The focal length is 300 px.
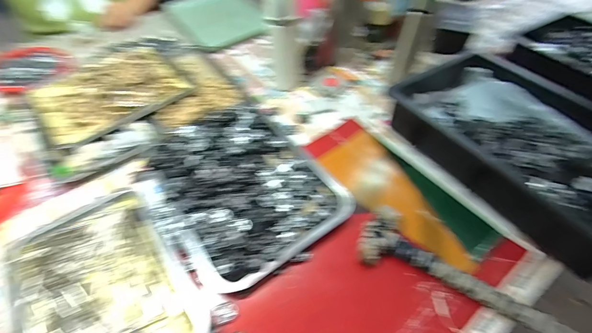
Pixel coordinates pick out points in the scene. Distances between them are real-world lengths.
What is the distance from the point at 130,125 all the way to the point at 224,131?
0.641 feet

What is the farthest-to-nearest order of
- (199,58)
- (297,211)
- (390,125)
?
1. (199,58)
2. (390,125)
3. (297,211)

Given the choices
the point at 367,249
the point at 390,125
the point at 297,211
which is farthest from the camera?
the point at 390,125

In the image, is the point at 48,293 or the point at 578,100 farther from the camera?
the point at 578,100

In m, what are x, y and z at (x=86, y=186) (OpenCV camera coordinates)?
(-0.390, 0.037, 0.556)

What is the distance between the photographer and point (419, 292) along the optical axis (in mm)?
434

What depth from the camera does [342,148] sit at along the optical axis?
1.982ft

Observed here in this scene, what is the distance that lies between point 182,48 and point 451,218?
787 mm

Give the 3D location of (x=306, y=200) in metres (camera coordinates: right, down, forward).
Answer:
(0.019, 0.060, 0.524)

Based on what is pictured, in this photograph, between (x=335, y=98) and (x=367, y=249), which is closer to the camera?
(x=367, y=249)

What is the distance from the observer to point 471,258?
0.465 m

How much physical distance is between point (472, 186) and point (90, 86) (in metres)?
0.802

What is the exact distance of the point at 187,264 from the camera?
17.53 inches

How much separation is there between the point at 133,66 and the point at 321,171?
0.494 meters

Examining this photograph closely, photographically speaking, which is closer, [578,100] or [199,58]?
[578,100]

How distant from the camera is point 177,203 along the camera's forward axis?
51.1 centimetres

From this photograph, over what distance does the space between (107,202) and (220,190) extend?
0.655 feet

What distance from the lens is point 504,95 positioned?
60.4 cm

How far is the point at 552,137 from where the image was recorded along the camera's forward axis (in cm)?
52.0

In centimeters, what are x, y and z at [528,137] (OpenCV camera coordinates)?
(40.8, -5.2, 52.4)

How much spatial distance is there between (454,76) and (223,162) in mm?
543

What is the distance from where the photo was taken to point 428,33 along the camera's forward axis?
835mm

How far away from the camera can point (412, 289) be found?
438 mm
